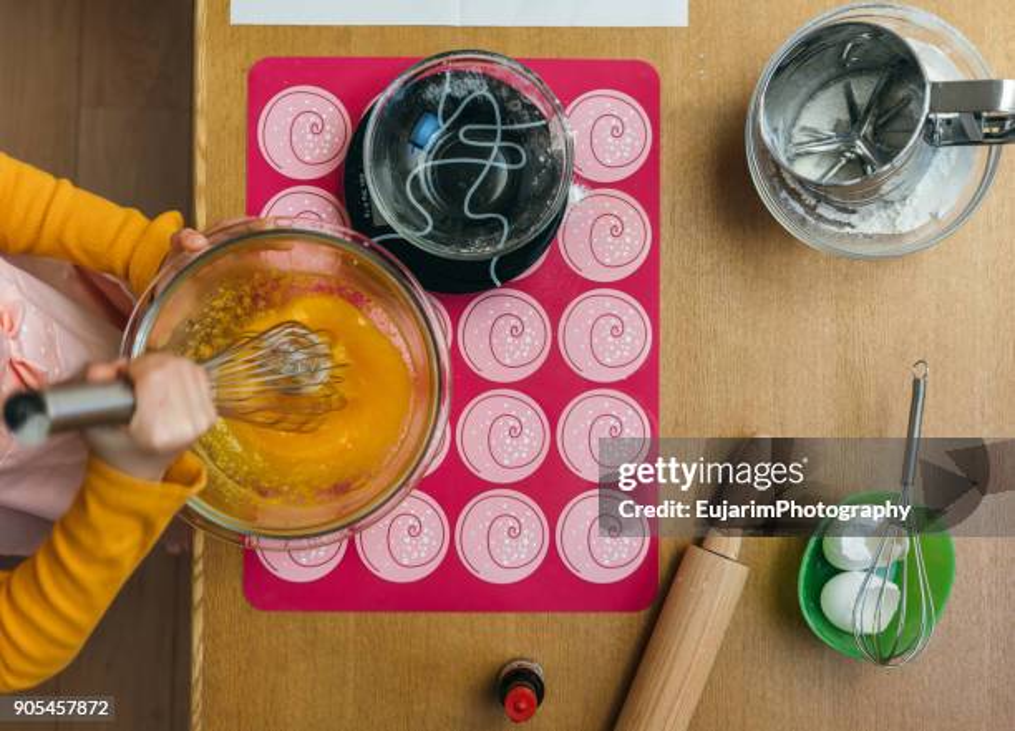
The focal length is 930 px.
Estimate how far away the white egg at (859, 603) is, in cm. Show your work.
Opposite edges: (819, 601), (899, 601)
Real size ≈ 5.3 cm
Size in pixels = 899 − 819 = 80 px
Distance = focal length × real size ÷ size in pixels = 930 × 5.3 ÷ 80 = 61.6 cm
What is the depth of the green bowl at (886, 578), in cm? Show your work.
Opposite edges: (876, 494), (877, 662)
Real size ≈ 11.3 cm
Size in pixels = √((877 − 876)² + (662 − 494)²) = 168 px
Distance = focal length × real size ÷ size in pixels = 930 × 11.3 ÷ 168 = 62.6 cm
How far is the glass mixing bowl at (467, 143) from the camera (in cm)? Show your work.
Opposite edges: (361, 155), (573, 155)
Real size ≈ 13.1 cm
Size in pixels = 573 − 361 = 212 px
Distance = focal length × real size ÷ size in pixels = 930 × 13.1 ÷ 212 = 57.5 cm
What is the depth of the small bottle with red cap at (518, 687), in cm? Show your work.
Opposite edges: (520, 658), (520, 723)
Real size ≈ 4.2 cm
Size in pixels = 723 − 658 = 65 px
Distance = focal length × real size ÷ size in pixels = 930 × 4.2 ÷ 65 = 60.1 cm
